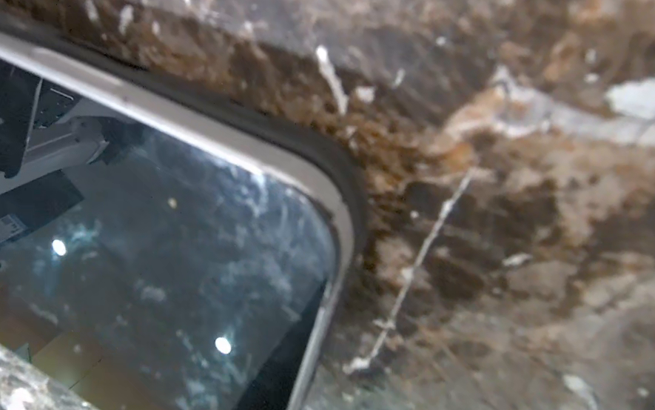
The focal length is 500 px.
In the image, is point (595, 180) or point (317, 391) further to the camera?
point (317, 391)

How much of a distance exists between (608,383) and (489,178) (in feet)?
0.127

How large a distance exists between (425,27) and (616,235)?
0.131ft

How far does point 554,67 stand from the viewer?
7.2 cm

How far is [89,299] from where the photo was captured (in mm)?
98

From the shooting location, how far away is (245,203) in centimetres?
7.8

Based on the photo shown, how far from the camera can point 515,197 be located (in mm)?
80

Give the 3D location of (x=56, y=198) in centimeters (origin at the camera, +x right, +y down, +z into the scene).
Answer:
(-5.2, -0.1, 8.9)

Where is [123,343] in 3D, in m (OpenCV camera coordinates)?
(-0.043, 0.027, 0.100)

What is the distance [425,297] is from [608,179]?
33 mm

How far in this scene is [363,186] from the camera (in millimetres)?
85

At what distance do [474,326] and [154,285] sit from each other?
58mm

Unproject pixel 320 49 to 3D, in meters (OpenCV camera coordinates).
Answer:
(-0.002, -0.023, 0.079)

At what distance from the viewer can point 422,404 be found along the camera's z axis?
3.94 inches

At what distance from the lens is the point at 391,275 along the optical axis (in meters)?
0.091

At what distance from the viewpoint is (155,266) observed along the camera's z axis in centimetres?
8.9

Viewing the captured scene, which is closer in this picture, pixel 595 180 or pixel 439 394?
pixel 595 180

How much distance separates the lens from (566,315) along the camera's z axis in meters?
0.085
